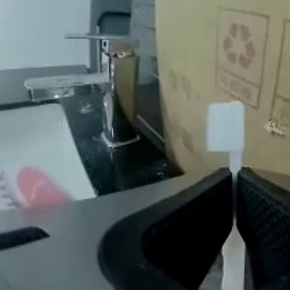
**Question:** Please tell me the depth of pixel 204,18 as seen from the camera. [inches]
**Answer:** 5.8 inches

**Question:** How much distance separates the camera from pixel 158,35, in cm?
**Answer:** 25.5 centimetres

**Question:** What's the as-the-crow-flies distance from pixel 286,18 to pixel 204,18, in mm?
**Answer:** 84 millimetres

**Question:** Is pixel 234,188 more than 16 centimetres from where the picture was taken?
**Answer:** no

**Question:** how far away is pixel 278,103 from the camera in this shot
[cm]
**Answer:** 11.2 centimetres

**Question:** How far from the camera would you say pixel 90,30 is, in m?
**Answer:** 1.919 metres

